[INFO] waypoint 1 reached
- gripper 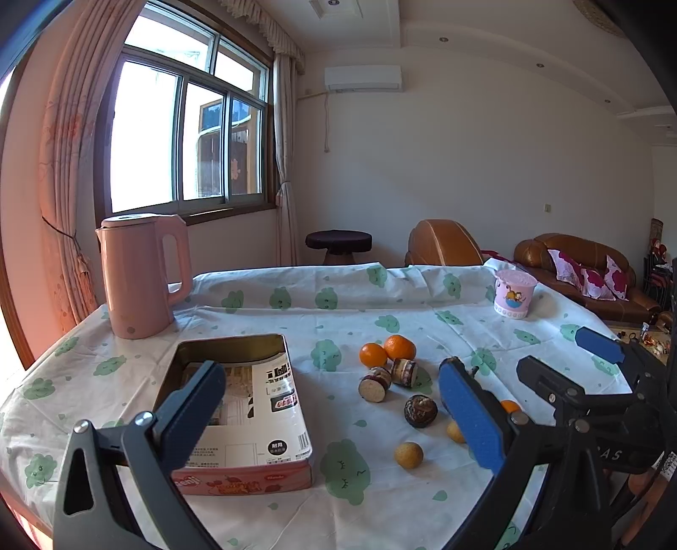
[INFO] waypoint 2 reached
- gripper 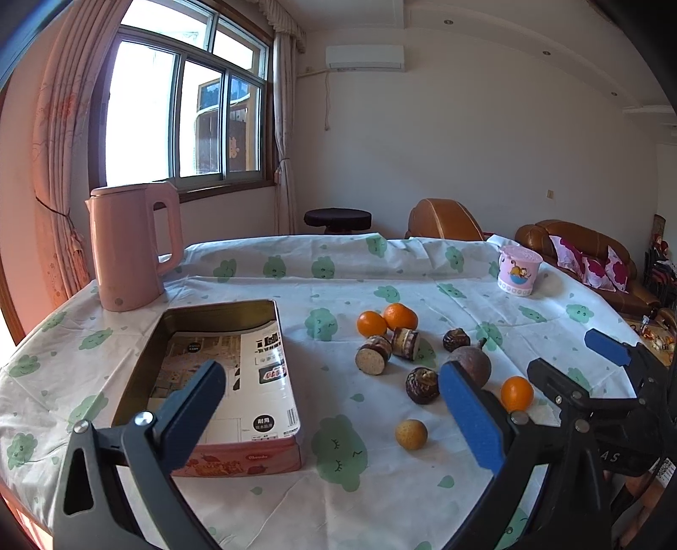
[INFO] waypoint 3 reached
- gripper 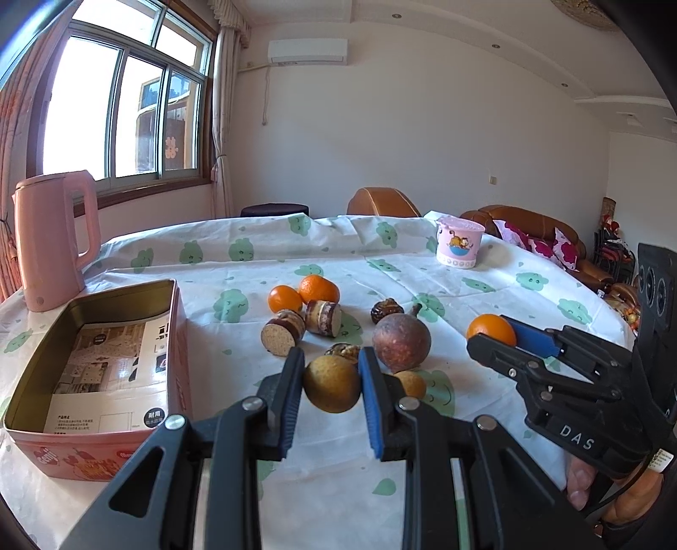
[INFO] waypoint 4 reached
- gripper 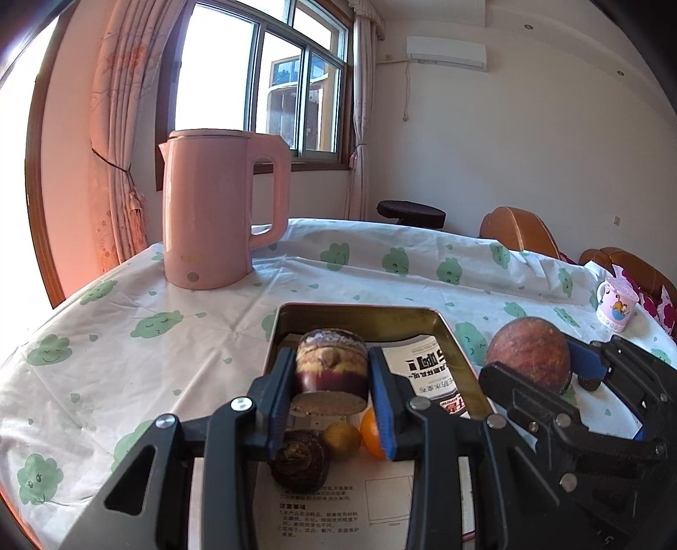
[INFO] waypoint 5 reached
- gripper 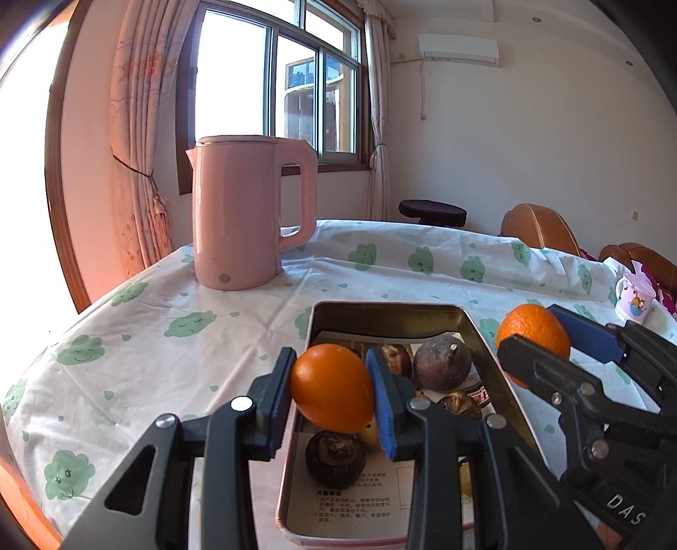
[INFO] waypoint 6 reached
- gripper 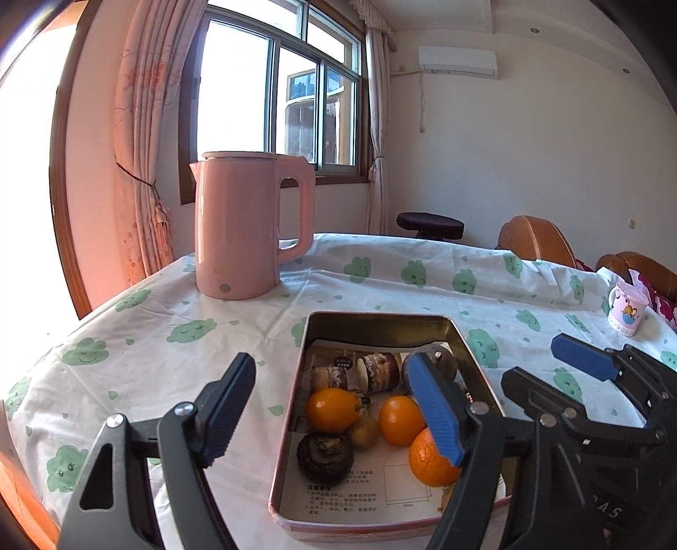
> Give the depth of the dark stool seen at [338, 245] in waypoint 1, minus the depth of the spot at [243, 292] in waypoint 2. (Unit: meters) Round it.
1.7
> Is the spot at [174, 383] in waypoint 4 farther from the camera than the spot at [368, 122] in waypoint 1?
No.
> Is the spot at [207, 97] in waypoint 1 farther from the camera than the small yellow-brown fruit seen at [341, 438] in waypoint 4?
Yes.
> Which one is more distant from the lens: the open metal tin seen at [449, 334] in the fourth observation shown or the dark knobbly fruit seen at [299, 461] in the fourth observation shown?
open metal tin
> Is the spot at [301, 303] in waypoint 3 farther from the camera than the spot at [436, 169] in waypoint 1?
No.
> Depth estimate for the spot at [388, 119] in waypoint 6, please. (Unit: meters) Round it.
2.0
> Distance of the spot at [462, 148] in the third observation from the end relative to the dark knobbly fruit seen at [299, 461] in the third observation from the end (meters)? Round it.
2.6
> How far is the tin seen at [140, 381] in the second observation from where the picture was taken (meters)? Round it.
0.2
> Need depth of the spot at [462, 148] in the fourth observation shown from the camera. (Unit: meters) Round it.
1.9
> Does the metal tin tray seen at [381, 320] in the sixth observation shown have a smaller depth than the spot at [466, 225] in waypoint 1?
Yes.
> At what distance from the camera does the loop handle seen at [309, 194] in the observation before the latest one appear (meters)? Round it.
0.4
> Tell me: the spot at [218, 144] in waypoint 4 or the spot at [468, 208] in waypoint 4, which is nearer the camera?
spot at [218, 144] in waypoint 4
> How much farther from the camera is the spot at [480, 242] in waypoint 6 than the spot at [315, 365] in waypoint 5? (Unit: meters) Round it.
2.1
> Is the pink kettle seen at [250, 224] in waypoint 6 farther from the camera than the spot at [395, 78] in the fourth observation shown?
No.
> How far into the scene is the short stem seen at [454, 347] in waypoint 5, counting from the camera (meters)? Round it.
0.2
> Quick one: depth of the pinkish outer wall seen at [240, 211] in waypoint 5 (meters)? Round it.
0.3
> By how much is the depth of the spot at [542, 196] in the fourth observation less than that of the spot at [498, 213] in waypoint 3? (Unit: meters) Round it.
0.5
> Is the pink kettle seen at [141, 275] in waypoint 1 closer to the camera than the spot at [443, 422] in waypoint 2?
No.
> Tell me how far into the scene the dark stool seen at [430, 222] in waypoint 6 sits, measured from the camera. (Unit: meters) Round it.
1.9
